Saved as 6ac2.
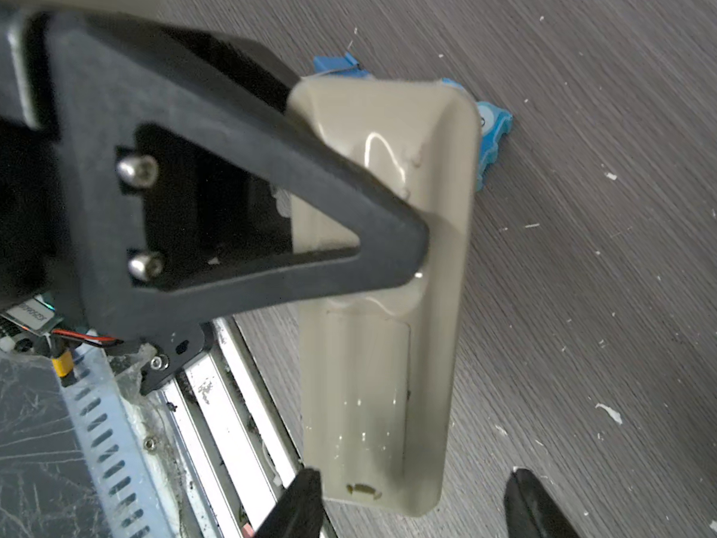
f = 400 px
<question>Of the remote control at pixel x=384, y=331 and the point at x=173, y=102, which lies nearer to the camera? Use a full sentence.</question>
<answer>For the remote control at pixel x=384, y=331 versus the point at x=173, y=102, closer to the camera is the point at x=173, y=102.</answer>
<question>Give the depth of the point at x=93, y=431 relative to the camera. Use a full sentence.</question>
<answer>The point at x=93, y=431 lies at roughly 311 mm from the camera.</answer>
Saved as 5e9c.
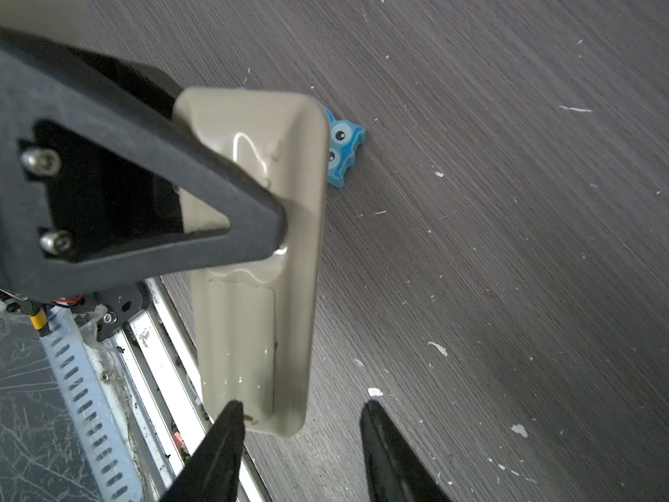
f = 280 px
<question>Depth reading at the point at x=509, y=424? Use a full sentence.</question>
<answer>The point at x=509, y=424 sits 223 mm from the camera.</answer>
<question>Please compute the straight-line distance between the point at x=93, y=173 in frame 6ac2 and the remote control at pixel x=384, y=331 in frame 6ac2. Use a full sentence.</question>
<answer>In the real scene, the point at x=93, y=173 in frame 6ac2 and the remote control at pixel x=384, y=331 in frame 6ac2 are separated by 71 mm, point to point.</answer>
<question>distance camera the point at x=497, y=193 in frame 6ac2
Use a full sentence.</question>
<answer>The point at x=497, y=193 in frame 6ac2 appears at a camera distance of 252 mm.</answer>
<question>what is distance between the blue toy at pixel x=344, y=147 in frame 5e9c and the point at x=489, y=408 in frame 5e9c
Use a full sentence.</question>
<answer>The vector from the blue toy at pixel x=344, y=147 in frame 5e9c to the point at x=489, y=408 in frame 5e9c has a length of 222 mm.</answer>
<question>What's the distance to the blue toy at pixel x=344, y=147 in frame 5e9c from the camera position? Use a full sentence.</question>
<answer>The distance between the camera and the blue toy at pixel x=344, y=147 in frame 5e9c comes out to 241 mm.</answer>
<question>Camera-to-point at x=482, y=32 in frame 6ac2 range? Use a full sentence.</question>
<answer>The camera depth at the point at x=482, y=32 in frame 6ac2 is 270 mm.</answer>
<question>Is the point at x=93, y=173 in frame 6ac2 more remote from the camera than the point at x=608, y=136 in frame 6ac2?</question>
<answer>No</answer>
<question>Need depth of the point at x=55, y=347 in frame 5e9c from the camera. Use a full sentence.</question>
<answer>The point at x=55, y=347 in frame 5e9c appears at a camera distance of 243 mm.</answer>
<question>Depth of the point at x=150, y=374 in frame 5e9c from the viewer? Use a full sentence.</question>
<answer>The photo places the point at x=150, y=374 in frame 5e9c at a depth of 243 mm.</answer>
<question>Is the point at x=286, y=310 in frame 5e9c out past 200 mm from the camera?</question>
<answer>No</answer>
